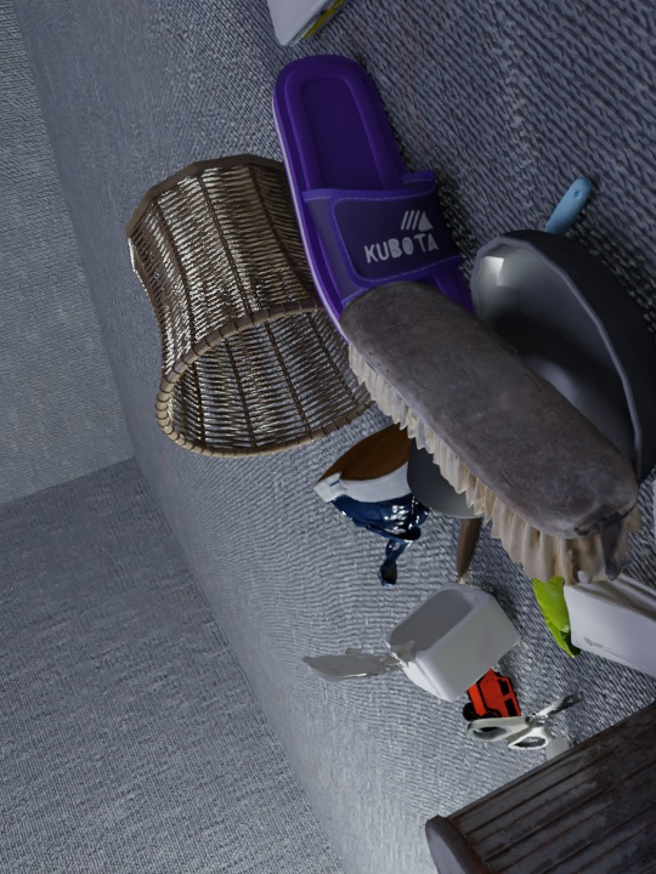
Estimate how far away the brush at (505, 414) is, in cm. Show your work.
Edges: (354, 297), (621, 564)
True span parallel to the image plane ≈ 23.4 cm
Span in the image = √((621 − 354)² + (564 − 297)²) = 378 px
Focal length ≈ 1110 px
Distance from the camera = focal length × true span / span in the image = 1110 × 23.4 / 378 = 68.7 cm
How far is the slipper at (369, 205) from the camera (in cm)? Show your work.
Edges: (285, 66), (468, 307)
True span parallel to the image plane ≈ 22.4 cm
Span in the image = √((468 − 285)² + (307 − 66)²) = 303 px
Distance from the camera = focal length × true span / span in the image = 1110 × 22.4 / 303 = 82.1 cm
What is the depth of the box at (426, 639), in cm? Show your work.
Edges: (327, 679), (492, 595)
True span parallel to the image plane ≈ 17.1 cm
Span in the image = √((492 − 327)² + (679 − 595)²) = 185 px
Distance from the camera = focal length × true span / span in the image = 1110 × 17.1 / 185 = 102.6 cm
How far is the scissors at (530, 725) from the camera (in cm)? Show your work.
Edges: (467, 730), (580, 701)
True span parallel to the image plane ≈ 10.6 cm
Span in the image = √((580 − 467)² + (730 − 701)²) = 117 px
Distance from the camera = focal length × true span / span in the image = 1110 × 10.6 / 117 = 100.6 cm
